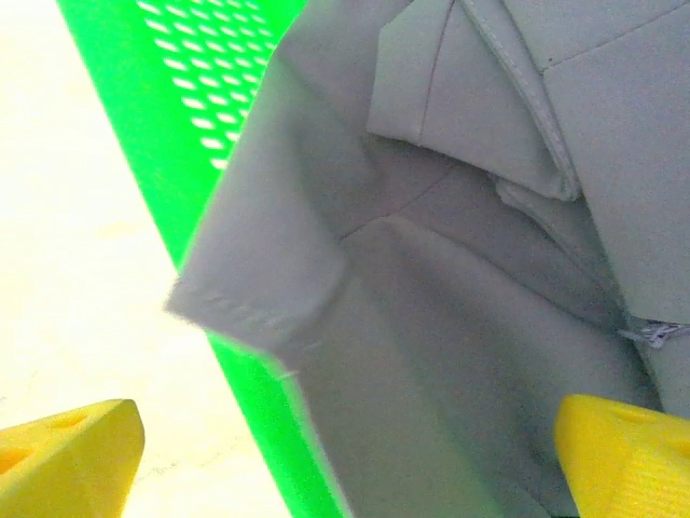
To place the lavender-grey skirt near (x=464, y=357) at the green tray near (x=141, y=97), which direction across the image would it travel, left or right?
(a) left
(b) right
(a) left
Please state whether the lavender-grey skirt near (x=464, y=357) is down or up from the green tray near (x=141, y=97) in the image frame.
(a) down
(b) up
(a) down
